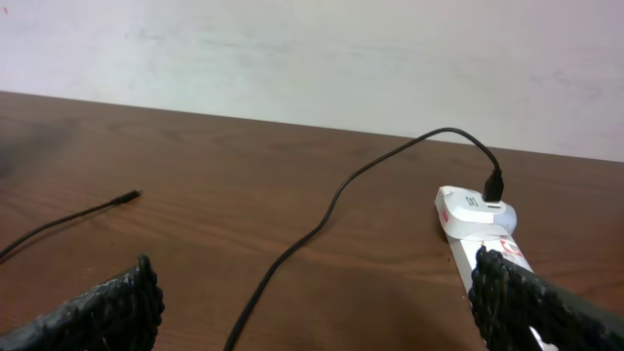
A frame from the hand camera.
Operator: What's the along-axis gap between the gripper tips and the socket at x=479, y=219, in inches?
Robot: 7.7
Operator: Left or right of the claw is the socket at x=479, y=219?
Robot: right
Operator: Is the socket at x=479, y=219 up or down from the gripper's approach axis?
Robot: down
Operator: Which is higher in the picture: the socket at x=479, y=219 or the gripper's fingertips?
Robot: the socket at x=479, y=219
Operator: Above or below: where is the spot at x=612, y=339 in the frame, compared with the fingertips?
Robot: below
